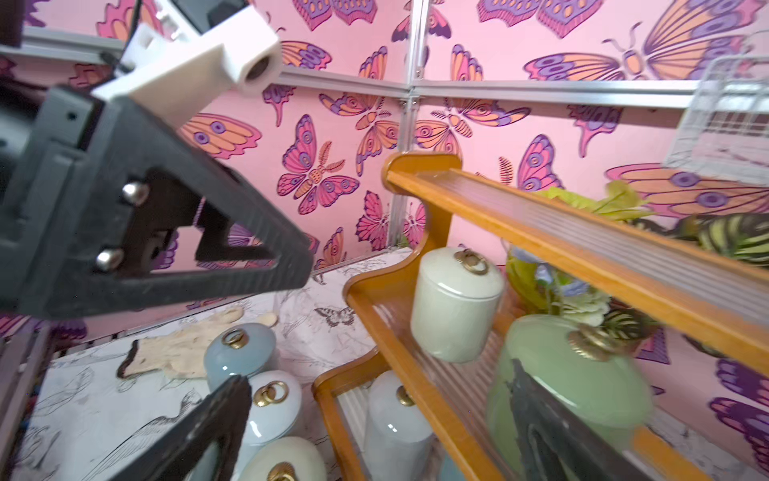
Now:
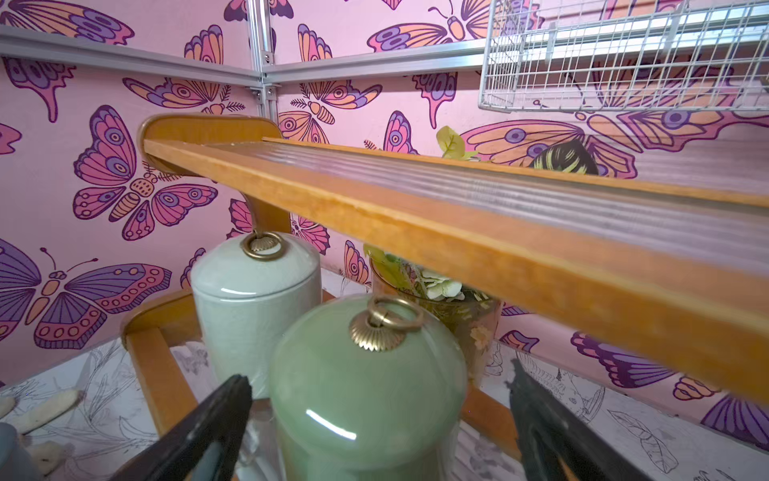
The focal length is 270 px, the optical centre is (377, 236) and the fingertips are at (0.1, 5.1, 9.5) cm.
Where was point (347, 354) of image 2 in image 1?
[568, 355]
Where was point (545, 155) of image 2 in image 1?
[729, 218]
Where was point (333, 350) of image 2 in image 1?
[557, 350]
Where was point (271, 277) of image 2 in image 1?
[482, 287]
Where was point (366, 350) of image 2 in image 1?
[583, 356]
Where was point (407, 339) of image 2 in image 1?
[611, 359]
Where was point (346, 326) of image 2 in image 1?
[563, 337]
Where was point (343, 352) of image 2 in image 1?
[565, 353]
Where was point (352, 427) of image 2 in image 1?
[574, 397]
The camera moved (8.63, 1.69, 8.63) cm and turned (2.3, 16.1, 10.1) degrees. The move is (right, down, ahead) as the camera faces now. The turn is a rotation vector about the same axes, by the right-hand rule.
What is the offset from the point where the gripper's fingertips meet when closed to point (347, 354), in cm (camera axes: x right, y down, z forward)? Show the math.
Match in image 1: (568, 355)
Lens distortion: small
Without the rotation = (568, 355) rotated by (-2.3, -16.1, -10.1) degrees = (488, 325)
Parallax in x = 488 - 347 = 141 px
Pixels from centre = 488 - 377 = 111 px
Depth = (focal length · move right - pixels from centre · move ahead) / parallax = (270 · 8.63 - 111 · 8.63) / 141 = (2330.1 - 957.93) / 141 = 1372.17 / 141 = 9.7 cm
Right of the camera ≈ -1.1 cm
Down from the camera ≈ 4.0 cm
From the fingertips = (right, down, depth) - fingertips = (-1.1, 4.0, 9.7) - (0.1, 5.1, 9.5) = (-1.2, -1.1, 0.2) cm
Would closing now pinch that exact spot? maybe
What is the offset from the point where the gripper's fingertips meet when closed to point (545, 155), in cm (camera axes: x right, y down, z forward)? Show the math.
Match in image 1: (729, 218)
Lens distortion: small, but non-square pixels can throw off triangulation
Depth by eye ≈ 25.6 cm
Right of the camera ≈ 15.9 cm
Down from the camera ≈ -7.1 cm
From the fingertips = (right, down, depth) - fingertips = (15.9, -7.1, 25.6) - (0.1, 5.1, 9.5) = (15.8, -12.2, 16.1) cm
Would closing now pinch that exact spot? no
